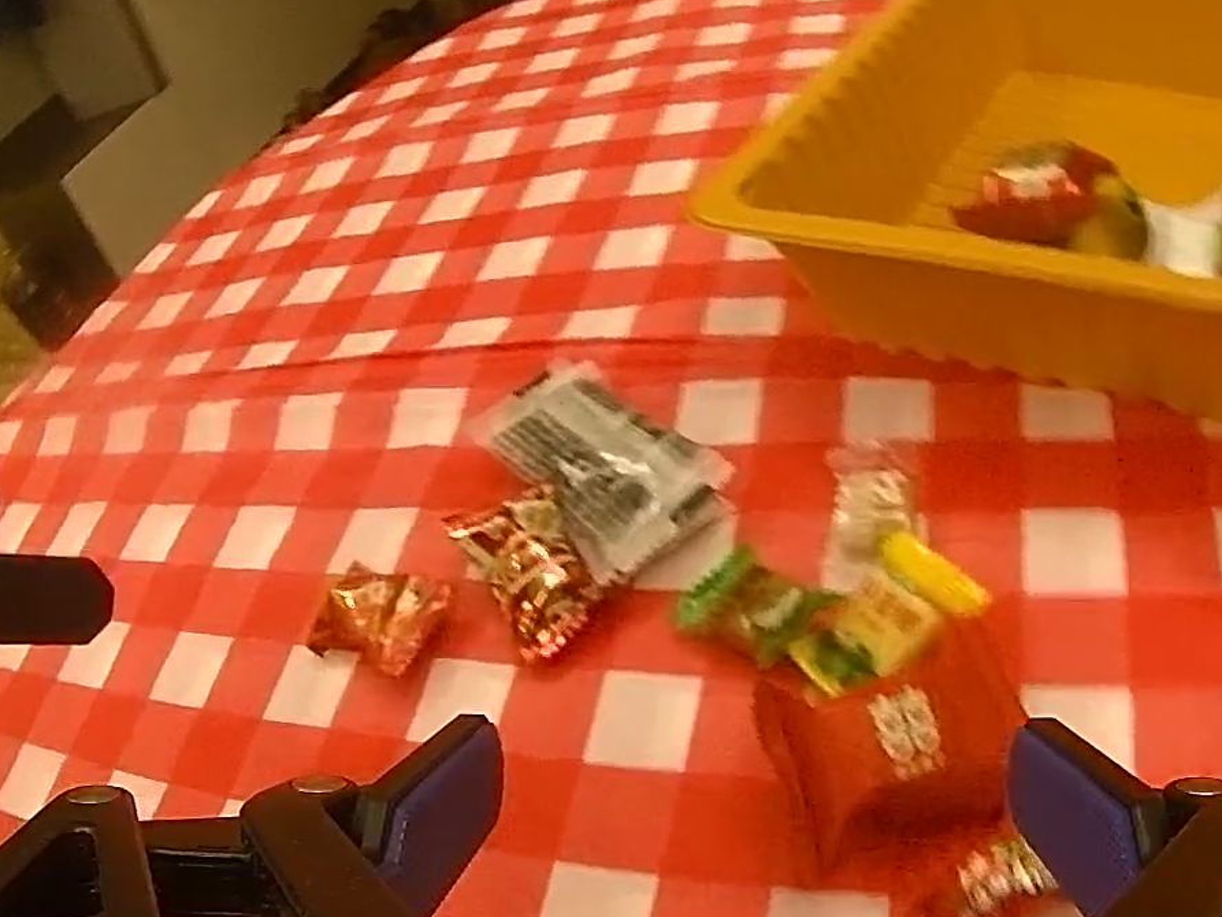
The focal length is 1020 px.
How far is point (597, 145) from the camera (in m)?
0.488
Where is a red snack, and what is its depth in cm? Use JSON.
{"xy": [381, 619], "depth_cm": 28.3}
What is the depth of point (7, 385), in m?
1.129
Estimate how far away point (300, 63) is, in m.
2.413
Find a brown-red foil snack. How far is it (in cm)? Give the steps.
Position in the image: (517, 545)
Edge pixels: (496, 506), (574, 637)
Size in the image = √((574 - 496)² + (637 - 506)²) = 152 px
Actual size ≈ 4.4 cm
Distance = focal length × actual size / size in the image = 1020 × 4.4 / 152 = 29.5 cm
